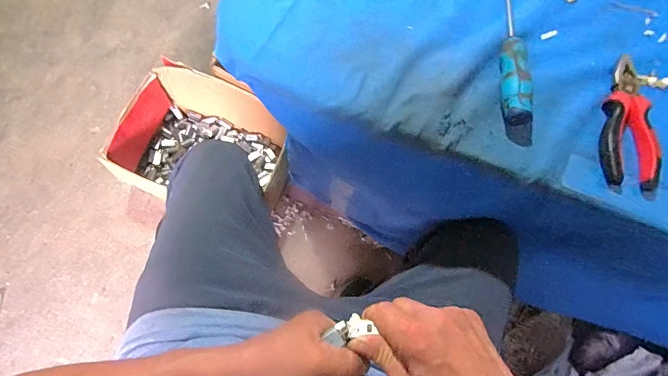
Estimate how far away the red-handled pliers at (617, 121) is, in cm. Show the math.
Opposite edges: (620, 58), (620, 187)
Real size parallel to the image plane ≈ 14.0 cm
Apparent size = 187 - 58 = 129 px
Focal length ≈ 390 px
Depth = focal length · real size / apparent size = 390 · 14.0 / 129 = 42.3 cm
